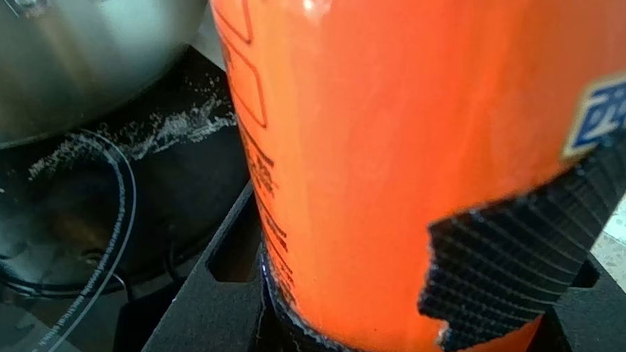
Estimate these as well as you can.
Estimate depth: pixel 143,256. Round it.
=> 19 cm
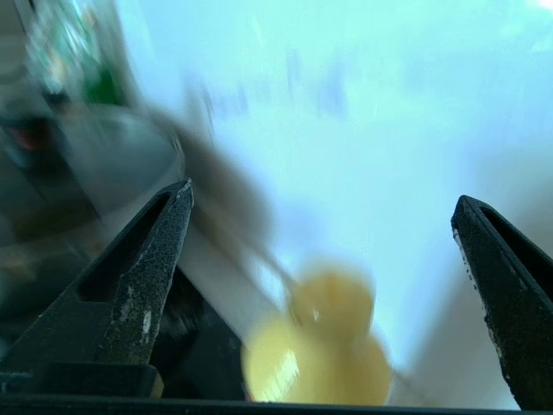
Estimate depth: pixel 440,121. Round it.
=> 21 cm
